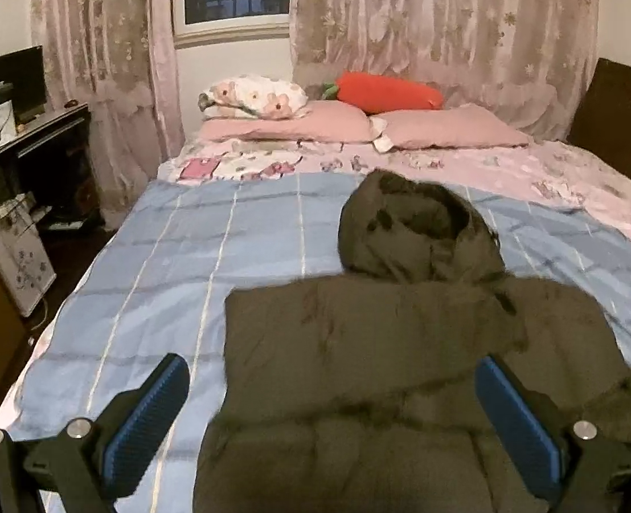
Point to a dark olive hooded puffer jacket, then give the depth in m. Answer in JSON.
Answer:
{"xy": [388, 407], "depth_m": 0.351}

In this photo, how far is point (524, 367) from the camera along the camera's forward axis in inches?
14.60

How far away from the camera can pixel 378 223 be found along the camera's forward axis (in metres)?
0.590

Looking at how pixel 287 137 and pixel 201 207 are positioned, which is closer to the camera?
pixel 201 207

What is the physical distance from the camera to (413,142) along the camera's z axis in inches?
47.23

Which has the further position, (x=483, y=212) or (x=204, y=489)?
(x=483, y=212)

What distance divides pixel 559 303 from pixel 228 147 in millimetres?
1117

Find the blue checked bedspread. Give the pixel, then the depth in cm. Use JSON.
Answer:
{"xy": [194, 264], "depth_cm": 63.9}

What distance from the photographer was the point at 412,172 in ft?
3.393

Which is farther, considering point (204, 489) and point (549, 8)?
point (549, 8)

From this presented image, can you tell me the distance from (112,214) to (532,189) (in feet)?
6.616

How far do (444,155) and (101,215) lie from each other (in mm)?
1805

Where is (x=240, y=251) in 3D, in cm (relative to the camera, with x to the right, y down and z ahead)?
(-14.5, -0.9, 67.1)

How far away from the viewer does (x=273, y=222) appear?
0.762m

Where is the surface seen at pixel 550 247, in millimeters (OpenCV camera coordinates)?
(534, -20, 667)

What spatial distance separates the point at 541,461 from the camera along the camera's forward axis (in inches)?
2.34

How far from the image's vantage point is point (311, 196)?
2.818 ft

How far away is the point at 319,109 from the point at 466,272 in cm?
103.5

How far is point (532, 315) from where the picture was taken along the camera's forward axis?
1.464ft
